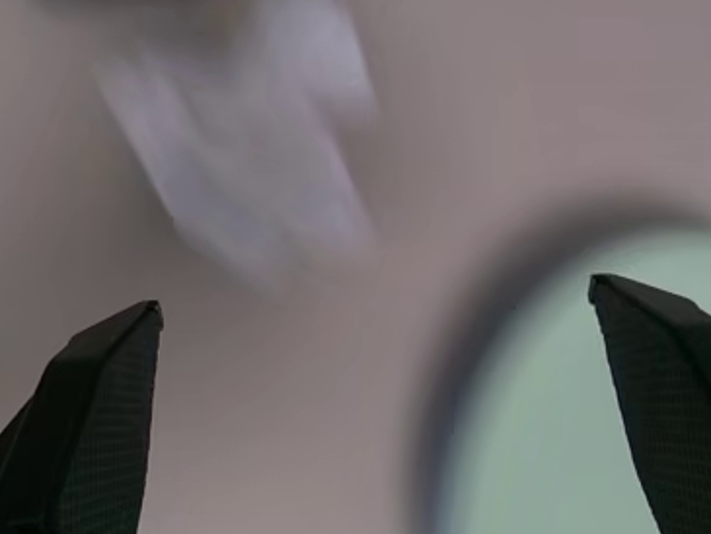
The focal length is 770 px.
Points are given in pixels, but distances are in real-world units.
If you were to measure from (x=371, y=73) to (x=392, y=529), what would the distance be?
14.4 cm

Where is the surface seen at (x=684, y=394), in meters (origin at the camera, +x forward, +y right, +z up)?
(0.098, 0.042, -0.016)

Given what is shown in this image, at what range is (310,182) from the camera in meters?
0.24

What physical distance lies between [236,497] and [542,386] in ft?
0.34

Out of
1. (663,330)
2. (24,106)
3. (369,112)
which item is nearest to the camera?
(663,330)

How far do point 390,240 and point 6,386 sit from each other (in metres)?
0.12

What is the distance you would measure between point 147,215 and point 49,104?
0.131 ft

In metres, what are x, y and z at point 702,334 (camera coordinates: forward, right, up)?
(0.102, 0.045, -0.009)

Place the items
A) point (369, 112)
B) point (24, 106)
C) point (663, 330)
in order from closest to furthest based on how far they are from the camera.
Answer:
1. point (663, 330)
2. point (24, 106)
3. point (369, 112)

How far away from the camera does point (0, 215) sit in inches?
7.82

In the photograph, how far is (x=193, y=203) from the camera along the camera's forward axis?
22.0 cm

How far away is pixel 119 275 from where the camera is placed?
21.0cm

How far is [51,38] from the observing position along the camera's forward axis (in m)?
0.21

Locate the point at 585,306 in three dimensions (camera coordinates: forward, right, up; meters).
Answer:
(0.259, 0.077, -0.013)

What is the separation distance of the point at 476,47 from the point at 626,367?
0.572 feet

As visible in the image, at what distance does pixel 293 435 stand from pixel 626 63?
0.19 m

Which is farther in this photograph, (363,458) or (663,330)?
(363,458)

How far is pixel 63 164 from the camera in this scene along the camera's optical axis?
0.677ft

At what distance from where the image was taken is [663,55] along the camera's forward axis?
0.30 m

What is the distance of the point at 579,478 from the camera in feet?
0.83

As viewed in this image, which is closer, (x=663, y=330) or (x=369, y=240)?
(x=663, y=330)

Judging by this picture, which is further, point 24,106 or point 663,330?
point 24,106

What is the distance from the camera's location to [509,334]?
10.08 inches
